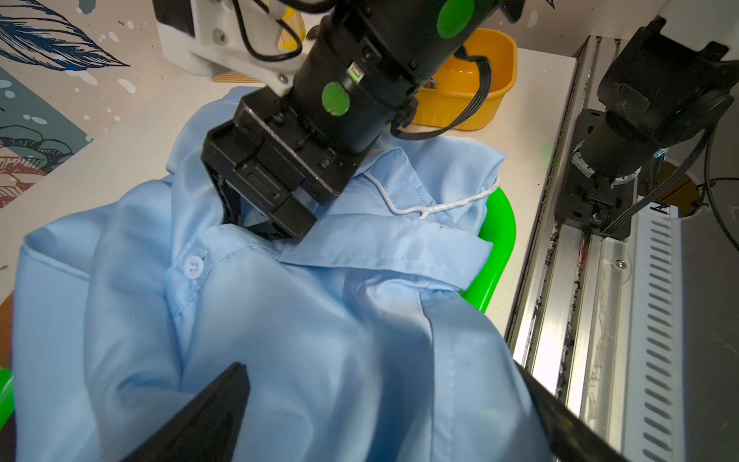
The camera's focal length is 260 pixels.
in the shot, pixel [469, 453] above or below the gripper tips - below
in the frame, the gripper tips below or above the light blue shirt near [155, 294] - below
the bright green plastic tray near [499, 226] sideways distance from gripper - right 0.11 m
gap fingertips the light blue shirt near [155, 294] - 0.14 m
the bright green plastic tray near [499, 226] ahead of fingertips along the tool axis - 0.12 m
